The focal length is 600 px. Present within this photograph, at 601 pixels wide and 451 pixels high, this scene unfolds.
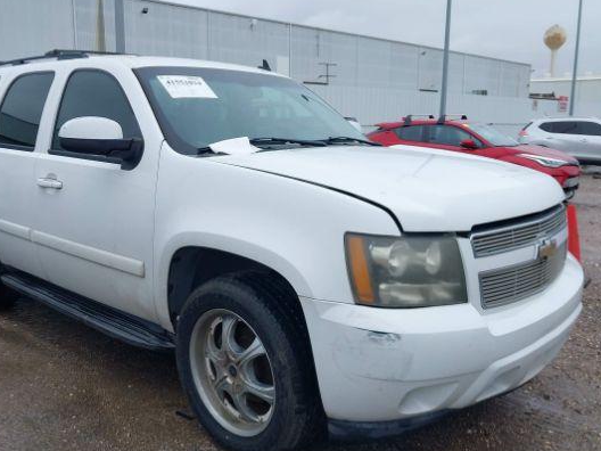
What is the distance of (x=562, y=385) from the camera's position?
3615mm

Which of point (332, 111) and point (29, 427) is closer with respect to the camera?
point (29, 427)

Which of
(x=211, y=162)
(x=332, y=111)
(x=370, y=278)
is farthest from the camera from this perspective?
(x=332, y=111)

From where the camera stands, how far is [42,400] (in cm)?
329

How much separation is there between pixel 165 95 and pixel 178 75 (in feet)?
0.83

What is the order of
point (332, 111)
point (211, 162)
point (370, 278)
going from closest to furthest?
point (370, 278) < point (211, 162) < point (332, 111)

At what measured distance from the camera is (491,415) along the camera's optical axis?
322cm

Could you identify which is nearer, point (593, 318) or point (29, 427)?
point (29, 427)

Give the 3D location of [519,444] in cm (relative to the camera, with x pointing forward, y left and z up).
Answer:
(295, -106, -106)

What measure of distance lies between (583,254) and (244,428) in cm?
574

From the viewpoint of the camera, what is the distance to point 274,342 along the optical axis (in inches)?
94.4

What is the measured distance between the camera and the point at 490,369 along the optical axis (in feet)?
7.58

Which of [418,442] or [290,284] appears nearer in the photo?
[290,284]

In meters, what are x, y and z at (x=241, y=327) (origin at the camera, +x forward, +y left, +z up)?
(2.75, 0.27, -0.47)

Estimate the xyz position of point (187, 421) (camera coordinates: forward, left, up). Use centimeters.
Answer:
(309, 59, -102)

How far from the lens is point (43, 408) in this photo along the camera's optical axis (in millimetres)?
3197

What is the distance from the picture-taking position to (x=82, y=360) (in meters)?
3.83

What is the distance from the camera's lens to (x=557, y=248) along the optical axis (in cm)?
284

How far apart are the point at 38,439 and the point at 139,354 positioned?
1.11 meters

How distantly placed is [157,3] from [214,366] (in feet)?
75.4

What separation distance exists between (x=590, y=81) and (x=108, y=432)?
71.9 meters

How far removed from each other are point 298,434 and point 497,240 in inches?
44.3

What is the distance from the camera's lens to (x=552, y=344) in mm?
2661
